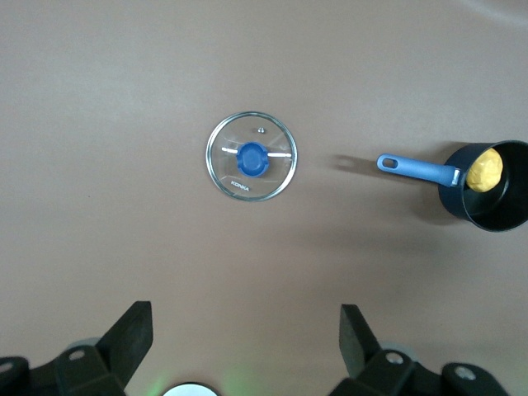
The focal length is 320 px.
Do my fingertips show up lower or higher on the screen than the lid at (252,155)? Lower.
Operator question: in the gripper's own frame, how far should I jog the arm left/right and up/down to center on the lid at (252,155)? Left 1.6cm, up 10.7cm.
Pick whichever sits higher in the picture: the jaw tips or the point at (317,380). The jaw tips.
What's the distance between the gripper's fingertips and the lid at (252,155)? 41.7cm.
